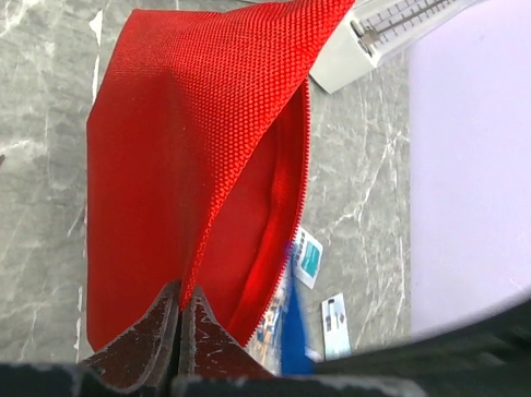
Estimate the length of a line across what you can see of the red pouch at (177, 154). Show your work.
Real size ≈ 9.0 cm
Opposite edges: (87, 131), (304, 187)
Size in the image = √((304 - 87)² + (187 - 131)²) = 224 px
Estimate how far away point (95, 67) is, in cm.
32.9
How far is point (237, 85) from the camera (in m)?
0.118
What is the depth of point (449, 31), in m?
0.746
